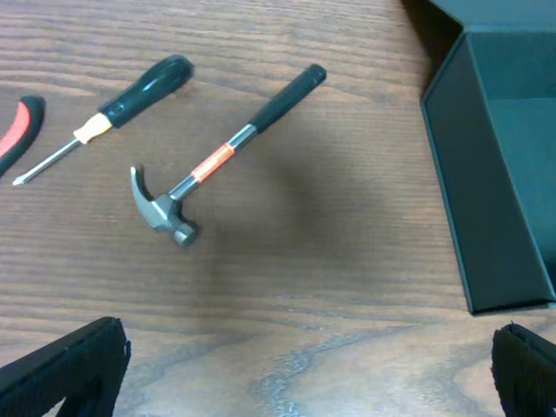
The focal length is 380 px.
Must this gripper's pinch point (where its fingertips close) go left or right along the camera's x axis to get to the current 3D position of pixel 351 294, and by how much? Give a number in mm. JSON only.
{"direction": "right", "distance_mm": 43}

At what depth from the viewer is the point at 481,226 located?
0.231 m

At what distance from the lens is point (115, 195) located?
277 mm

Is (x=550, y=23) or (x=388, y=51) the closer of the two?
(x=550, y=23)

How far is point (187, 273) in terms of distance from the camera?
25.8 cm

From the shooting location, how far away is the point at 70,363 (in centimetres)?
7.8

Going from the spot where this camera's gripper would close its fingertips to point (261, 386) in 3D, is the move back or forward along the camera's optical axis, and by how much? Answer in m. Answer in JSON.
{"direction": "forward", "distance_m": 0.140}

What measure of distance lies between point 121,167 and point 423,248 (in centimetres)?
22.8

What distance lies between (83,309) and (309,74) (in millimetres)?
236

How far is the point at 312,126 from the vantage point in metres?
0.300

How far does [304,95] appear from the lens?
0.307m

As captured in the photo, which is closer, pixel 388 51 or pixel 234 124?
pixel 234 124

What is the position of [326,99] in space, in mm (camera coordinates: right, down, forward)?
(40, -91, 310)

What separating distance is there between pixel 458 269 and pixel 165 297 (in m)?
0.205

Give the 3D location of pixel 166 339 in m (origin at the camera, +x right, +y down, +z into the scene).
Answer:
(-0.070, 0.083, 0.244)

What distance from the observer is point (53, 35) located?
32.6cm

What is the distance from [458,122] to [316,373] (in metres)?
0.194

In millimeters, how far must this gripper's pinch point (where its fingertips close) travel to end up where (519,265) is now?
162

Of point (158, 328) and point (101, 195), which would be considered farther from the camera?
point (101, 195)

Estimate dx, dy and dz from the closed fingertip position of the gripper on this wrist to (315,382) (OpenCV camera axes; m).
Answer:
(0.016, 0.076, 0.141)

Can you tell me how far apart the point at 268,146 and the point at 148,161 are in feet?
0.291

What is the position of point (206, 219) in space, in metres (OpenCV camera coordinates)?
(-0.050, 0.008, 0.272)

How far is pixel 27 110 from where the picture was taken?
290mm

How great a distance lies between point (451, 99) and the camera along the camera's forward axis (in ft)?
0.853

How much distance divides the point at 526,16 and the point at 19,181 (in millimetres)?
374
